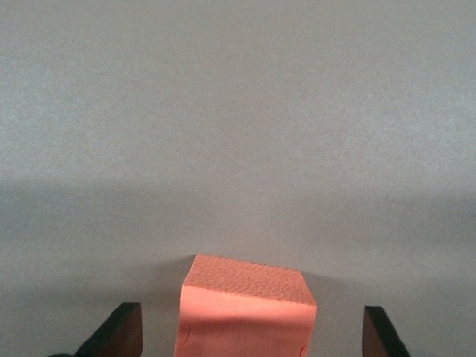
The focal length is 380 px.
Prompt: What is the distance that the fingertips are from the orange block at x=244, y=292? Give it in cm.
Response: 2.1 cm.

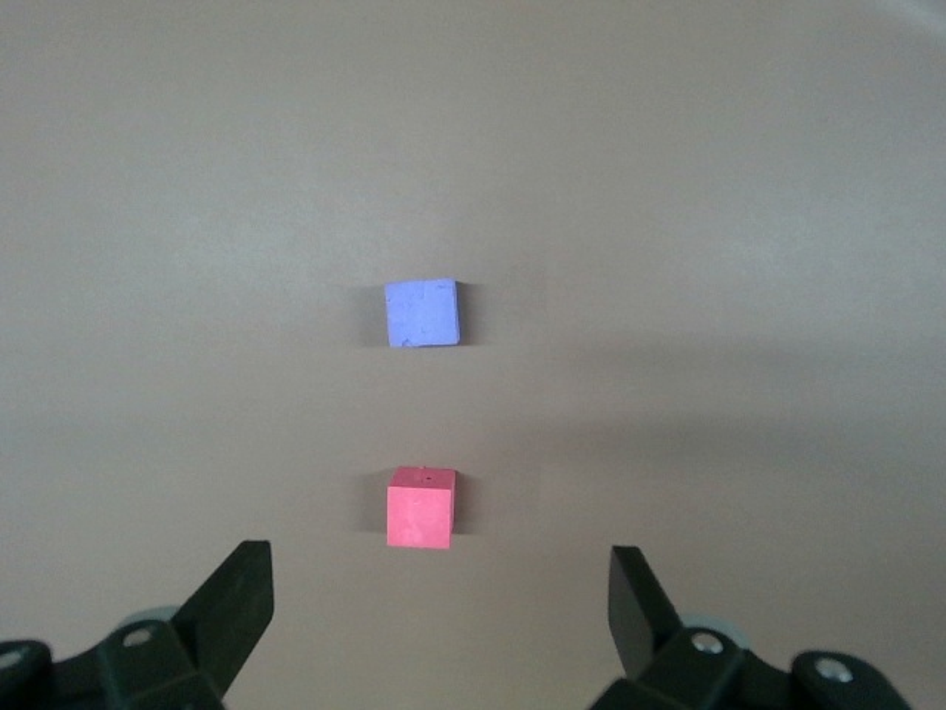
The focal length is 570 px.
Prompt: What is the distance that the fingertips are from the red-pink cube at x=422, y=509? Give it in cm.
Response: 38.5 cm.

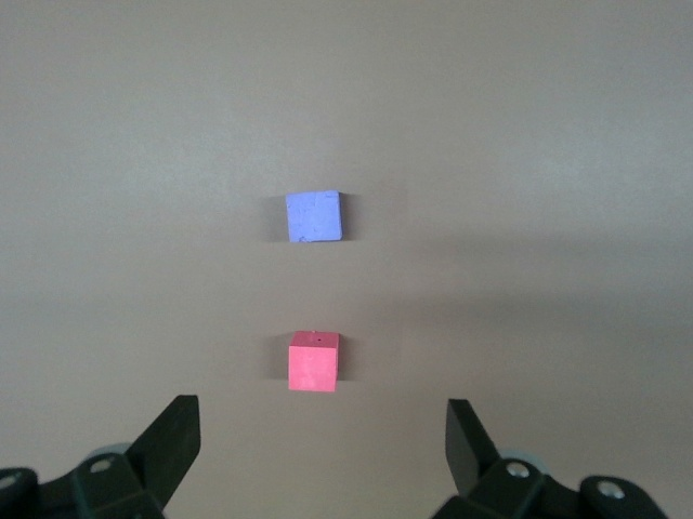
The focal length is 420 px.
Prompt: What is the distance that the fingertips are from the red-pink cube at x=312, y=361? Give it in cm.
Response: 37.2 cm.

